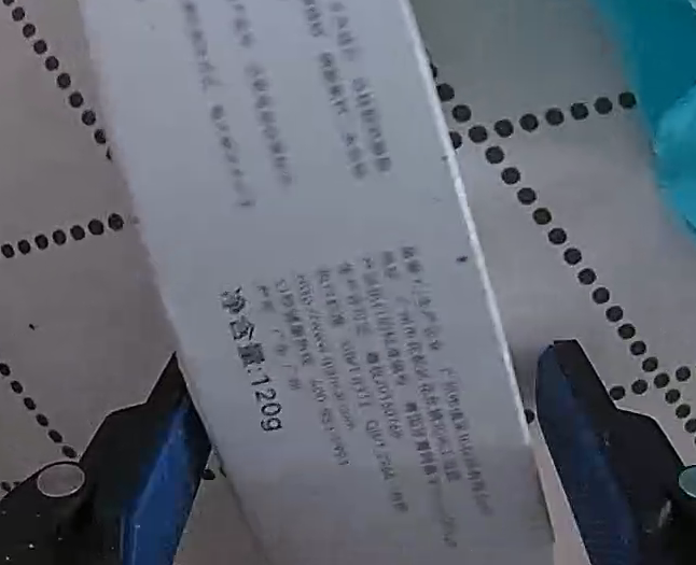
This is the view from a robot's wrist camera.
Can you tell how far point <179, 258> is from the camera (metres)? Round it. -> Roughly 0.08 m.
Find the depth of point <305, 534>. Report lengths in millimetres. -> Roughly 91 mm.
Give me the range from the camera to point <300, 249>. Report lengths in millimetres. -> Roughly 78 mm.
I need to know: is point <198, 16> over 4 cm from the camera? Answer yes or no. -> Yes.
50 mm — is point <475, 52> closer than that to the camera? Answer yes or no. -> No.
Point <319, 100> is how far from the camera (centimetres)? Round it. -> Roughly 7 cm.
